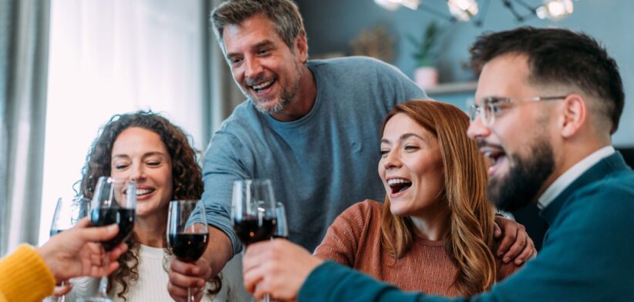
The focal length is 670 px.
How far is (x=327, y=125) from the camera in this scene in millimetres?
2600

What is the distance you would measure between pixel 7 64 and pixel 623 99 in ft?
8.16

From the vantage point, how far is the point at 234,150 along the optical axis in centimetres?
247

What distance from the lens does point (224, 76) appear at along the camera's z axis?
15.6 ft

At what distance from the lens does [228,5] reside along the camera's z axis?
2422 millimetres

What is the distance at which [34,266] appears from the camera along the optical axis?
142 centimetres

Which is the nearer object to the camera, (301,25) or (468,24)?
(301,25)

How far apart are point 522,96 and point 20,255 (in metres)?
1.10

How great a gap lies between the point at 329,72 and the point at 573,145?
1.50 m

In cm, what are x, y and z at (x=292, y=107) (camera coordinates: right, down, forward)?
(-9, -16, 252)

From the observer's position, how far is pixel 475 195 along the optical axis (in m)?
1.97

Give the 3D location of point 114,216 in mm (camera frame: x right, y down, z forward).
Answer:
(-430, 139, 1418)

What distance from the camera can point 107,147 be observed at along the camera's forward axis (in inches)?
93.5

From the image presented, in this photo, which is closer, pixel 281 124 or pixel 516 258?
pixel 516 258

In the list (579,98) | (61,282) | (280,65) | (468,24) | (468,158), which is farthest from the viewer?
(468,24)

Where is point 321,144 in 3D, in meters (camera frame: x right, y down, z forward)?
(0.02, -0.03, 2.57)

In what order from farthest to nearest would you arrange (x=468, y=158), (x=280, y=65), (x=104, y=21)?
(x=104, y=21), (x=280, y=65), (x=468, y=158)

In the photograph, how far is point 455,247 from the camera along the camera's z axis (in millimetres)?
1918

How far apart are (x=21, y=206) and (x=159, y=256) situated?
101 centimetres

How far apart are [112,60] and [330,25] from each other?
2802mm

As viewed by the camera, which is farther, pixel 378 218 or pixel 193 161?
pixel 193 161

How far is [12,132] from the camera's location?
9.50ft

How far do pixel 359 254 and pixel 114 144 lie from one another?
0.98 meters
